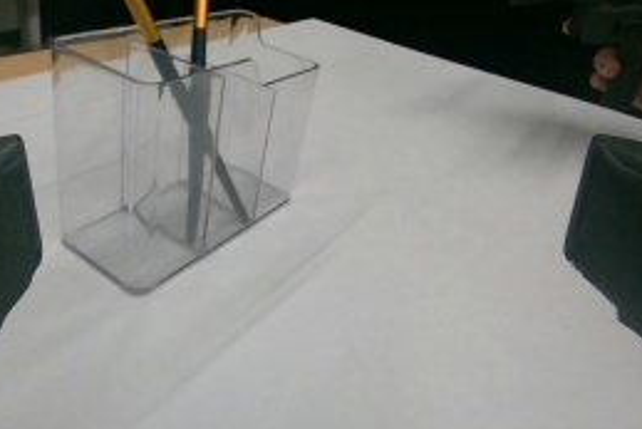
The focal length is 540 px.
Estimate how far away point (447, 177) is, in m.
0.394
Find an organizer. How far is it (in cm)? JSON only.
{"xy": [179, 130], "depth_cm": 21.5}
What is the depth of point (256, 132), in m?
0.264
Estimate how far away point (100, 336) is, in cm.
22.0
